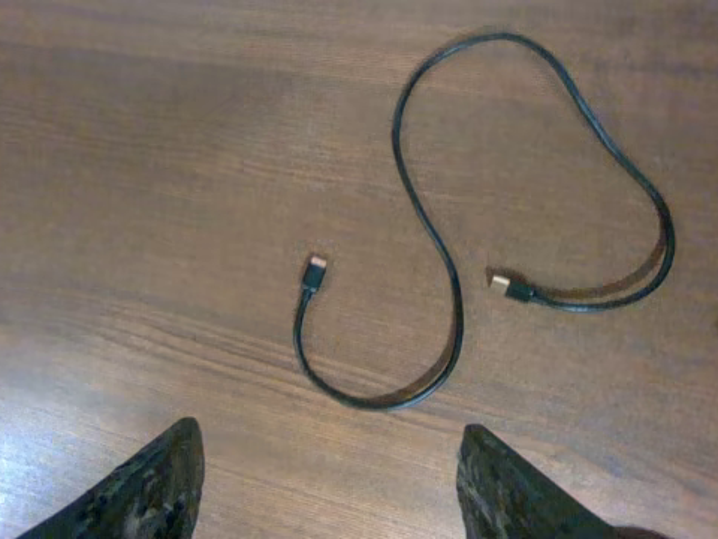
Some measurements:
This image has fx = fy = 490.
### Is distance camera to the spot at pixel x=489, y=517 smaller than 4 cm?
No.

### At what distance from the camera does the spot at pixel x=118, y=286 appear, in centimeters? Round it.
41 cm.

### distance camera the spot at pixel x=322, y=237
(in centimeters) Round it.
40 cm.

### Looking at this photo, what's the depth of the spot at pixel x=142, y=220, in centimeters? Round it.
42 cm.

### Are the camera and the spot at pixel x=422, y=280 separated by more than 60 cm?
No.

